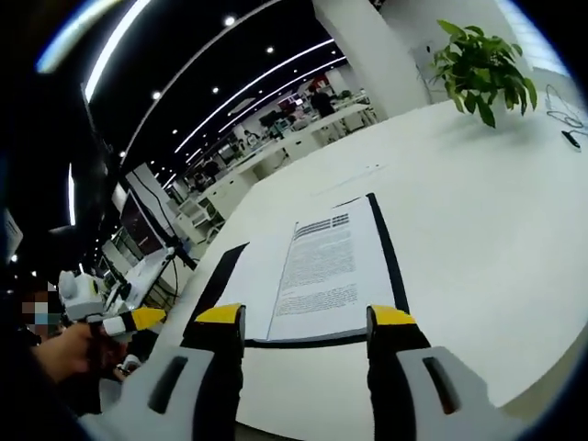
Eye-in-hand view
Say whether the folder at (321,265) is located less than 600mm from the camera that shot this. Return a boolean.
true

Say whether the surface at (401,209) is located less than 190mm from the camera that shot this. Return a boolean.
false

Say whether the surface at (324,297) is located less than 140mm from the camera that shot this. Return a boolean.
false

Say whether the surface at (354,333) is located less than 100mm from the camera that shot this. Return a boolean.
false

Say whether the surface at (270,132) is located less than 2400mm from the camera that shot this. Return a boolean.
false

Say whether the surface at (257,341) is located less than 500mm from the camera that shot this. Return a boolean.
true

